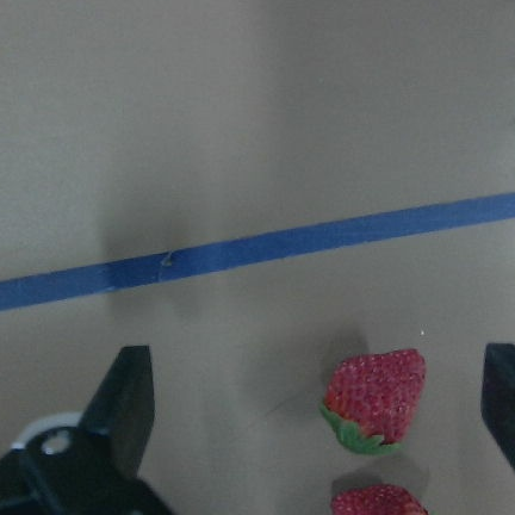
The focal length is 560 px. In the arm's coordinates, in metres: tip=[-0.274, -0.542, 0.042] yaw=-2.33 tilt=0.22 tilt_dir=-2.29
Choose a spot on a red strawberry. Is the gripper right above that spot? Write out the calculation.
Red strawberry: pixel (374, 389)
Spot straight below the gripper: (287, 315)
Offset right in the image ≈ 0.024 m
Offset up in the image ≈ -0.019 m
Image right, in the arm's axes = (cos(yaw), sin(yaw)) = (cos(-2.33), sin(-2.33)) = (-0.688, -0.725)
Image up, in the arm's axes = (-sin(yaw), cos(yaw)) = (0.725, -0.688)
Move = offset right * image right + offset up * image up = 0.024 * (-0.688, -0.725) + (-0.019) * (0.725, -0.688) = (-0.030, -0.004) m
Goal = tip + move = (-0.274, -0.542) + (-0.030, -0.004) = (-0.304, -0.546) m
Distance to move = sqrt((-0.030)^2 + (-0.004)^2) = 0.030 m
Lined up (within 0.02 m)? 0.030 >= 0.02, so no
